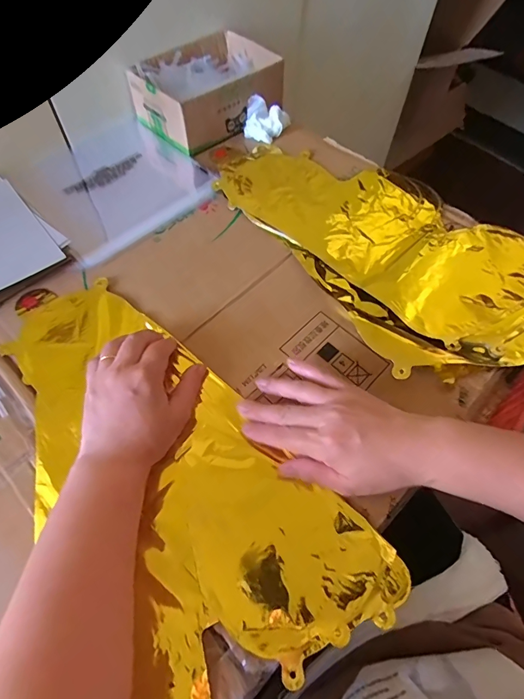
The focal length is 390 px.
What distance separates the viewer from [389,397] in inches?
15.02

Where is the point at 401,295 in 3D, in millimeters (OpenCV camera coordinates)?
(149, -58, 420)

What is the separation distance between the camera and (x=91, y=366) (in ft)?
1.153

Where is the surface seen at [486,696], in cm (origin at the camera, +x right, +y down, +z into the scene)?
(16.0, 24.7, 28.1)

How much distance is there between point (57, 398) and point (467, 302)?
0.424 metres

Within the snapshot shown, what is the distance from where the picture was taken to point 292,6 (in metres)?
0.699

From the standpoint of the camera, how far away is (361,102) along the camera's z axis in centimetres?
131.0

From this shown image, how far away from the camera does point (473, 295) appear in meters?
0.425

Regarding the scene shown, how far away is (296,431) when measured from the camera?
31.7cm

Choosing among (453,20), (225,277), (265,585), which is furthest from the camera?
(453,20)

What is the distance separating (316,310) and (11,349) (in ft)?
1.005

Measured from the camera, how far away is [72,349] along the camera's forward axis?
1.285 feet

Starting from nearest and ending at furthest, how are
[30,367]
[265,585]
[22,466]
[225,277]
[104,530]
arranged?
[104,530] → [265,585] → [22,466] → [30,367] → [225,277]

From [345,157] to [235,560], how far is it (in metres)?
0.518

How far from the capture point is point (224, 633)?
28.3 cm

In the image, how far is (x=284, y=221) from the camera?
47.5 cm

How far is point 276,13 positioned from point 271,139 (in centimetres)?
34.4

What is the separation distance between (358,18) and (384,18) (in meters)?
0.077

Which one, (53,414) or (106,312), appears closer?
(53,414)

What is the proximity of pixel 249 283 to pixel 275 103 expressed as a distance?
0.306 m

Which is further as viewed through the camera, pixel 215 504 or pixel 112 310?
pixel 112 310

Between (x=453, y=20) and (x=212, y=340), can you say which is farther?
(x=453, y=20)

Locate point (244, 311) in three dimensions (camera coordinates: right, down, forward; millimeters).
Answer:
(-18, -40, 421)
